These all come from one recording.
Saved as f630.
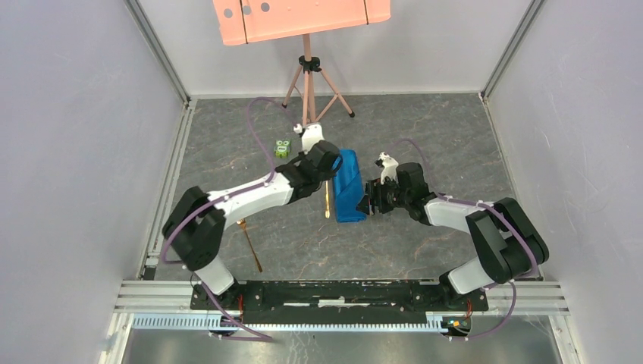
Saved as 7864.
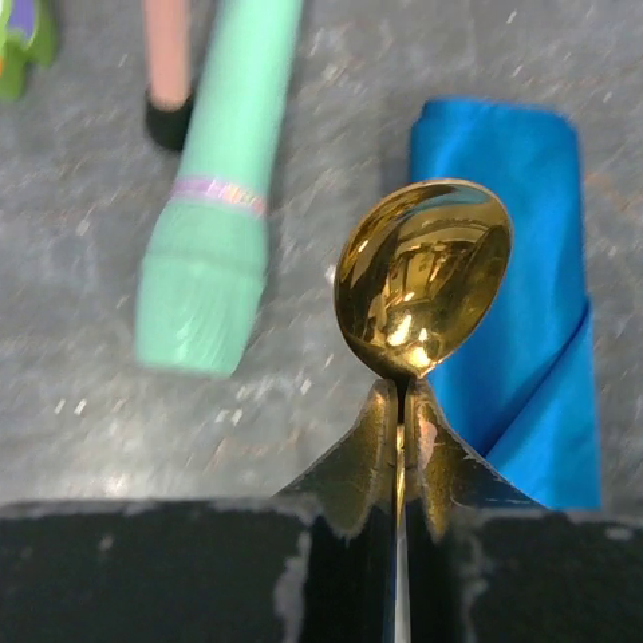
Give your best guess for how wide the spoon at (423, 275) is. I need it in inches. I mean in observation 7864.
Around 1.9 inches.
